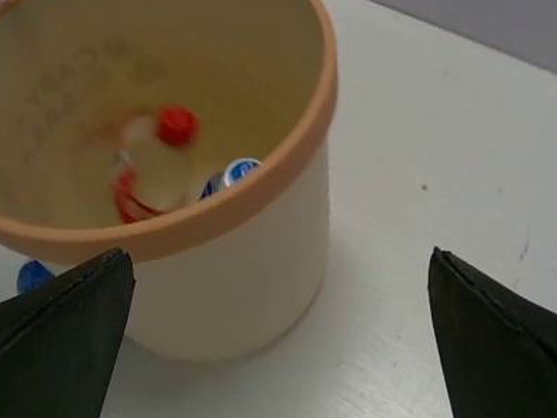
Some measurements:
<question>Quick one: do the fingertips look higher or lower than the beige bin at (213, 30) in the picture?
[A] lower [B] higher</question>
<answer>A</answer>
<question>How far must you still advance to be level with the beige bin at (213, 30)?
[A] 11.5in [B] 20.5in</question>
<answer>A</answer>
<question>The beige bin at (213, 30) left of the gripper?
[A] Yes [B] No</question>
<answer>A</answer>
